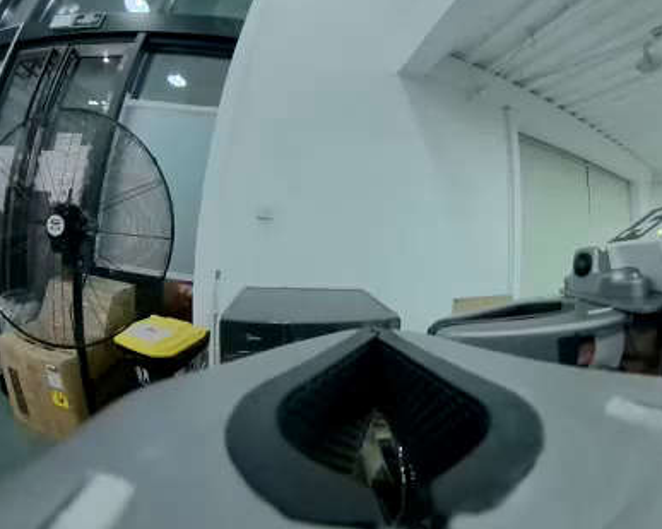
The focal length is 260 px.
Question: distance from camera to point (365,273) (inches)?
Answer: 63.2 in

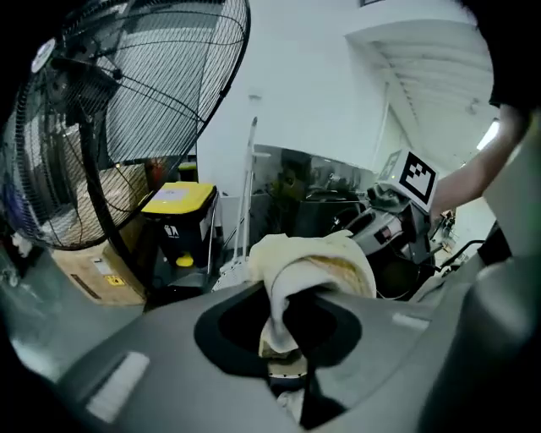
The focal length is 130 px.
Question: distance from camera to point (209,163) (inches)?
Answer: 31.5 in

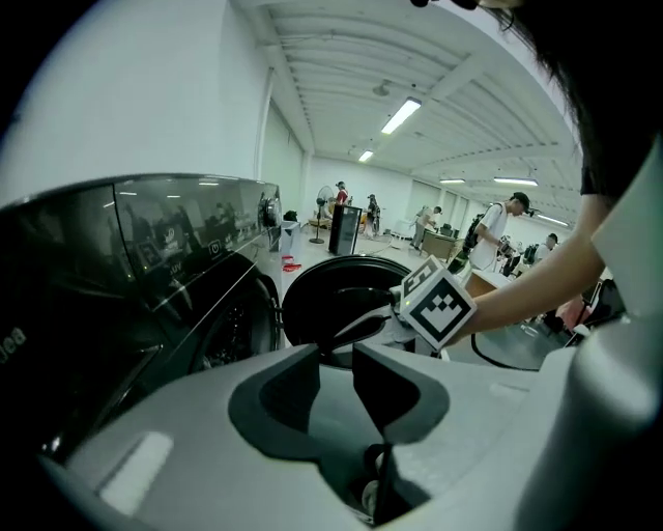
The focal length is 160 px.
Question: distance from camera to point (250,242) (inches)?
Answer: 8.7 in

